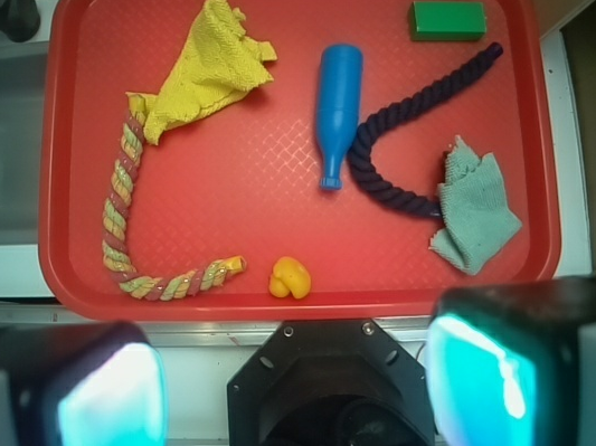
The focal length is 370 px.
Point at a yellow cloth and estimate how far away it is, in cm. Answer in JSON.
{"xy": [208, 69], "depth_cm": 27.1}
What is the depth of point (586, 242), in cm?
28.9
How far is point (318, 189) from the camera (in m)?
0.279
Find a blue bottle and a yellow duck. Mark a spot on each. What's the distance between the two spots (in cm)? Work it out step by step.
Blue bottle: pixel (337, 102), depth ≈ 26.0 cm
Yellow duck: pixel (289, 278), depth ≈ 25.9 cm
Gap in the image plane ≈ 12.9 cm
Depth gap = 26.0 − 25.9 = 0.1 cm
Distance = √(gap in the image plane² + depth gap²) = √(12.9² + 0.1²) = 12.9 cm
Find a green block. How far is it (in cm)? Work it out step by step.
Location: (448, 21)
Opposite edges: (448, 1), (448, 40)
Apparent size = 40 − 1 = 39 px
Actual size ≈ 3.1 cm
Distance = focal length × actual size / apparent size = 370 × 3.1 / 39 = 29.4 cm
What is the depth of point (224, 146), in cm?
28.1
